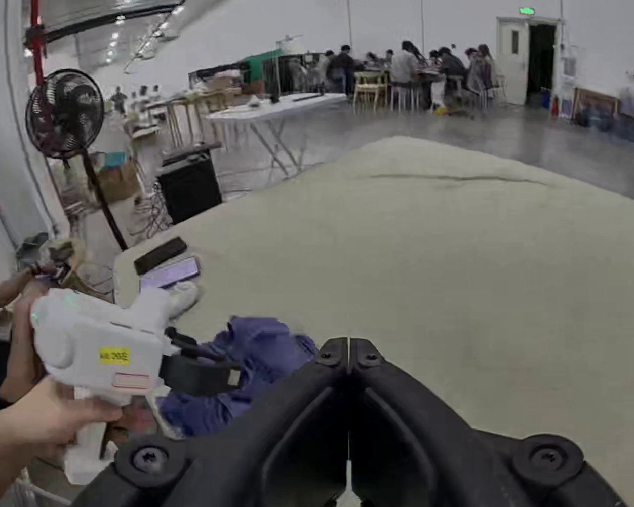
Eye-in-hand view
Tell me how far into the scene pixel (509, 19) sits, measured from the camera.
About 149.3 in from the camera.
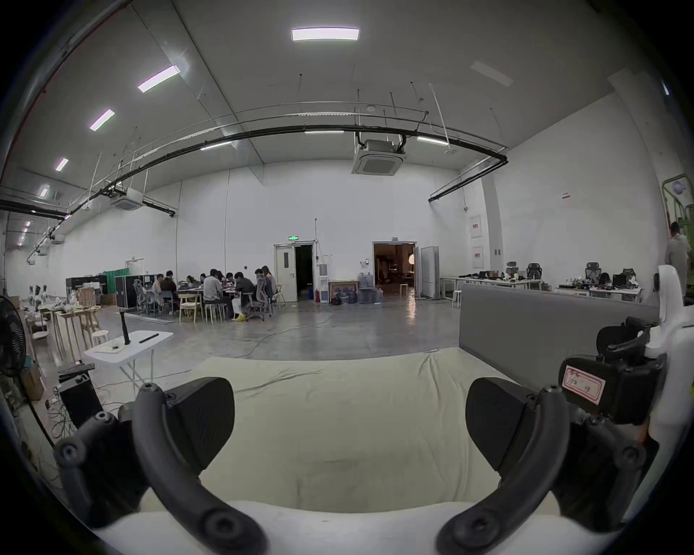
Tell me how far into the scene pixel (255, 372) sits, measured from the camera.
About 45.3 in from the camera.
